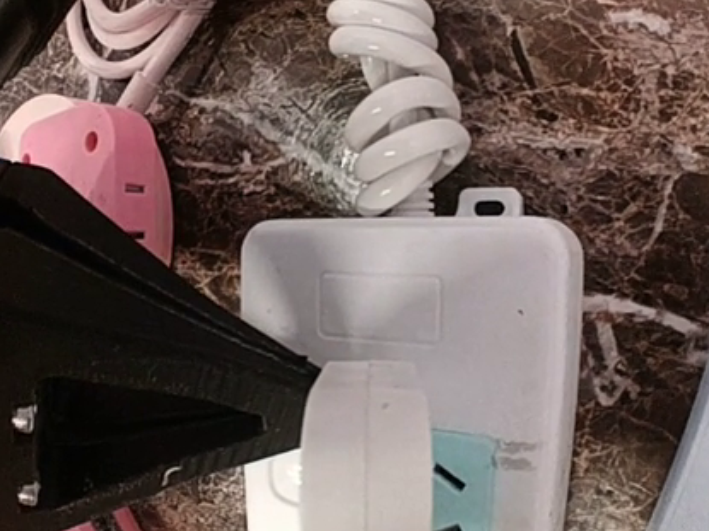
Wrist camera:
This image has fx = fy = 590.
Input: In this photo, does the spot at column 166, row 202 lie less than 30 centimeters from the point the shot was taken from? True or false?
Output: True
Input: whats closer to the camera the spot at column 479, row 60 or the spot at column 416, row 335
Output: spot at column 416, row 335
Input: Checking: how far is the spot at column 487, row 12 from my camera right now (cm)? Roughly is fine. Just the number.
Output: 14
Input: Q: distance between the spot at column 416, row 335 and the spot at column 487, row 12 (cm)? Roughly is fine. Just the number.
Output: 9
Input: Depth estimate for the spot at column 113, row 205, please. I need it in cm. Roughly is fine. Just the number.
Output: 14
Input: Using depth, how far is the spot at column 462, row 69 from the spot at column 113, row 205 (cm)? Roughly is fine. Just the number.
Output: 10
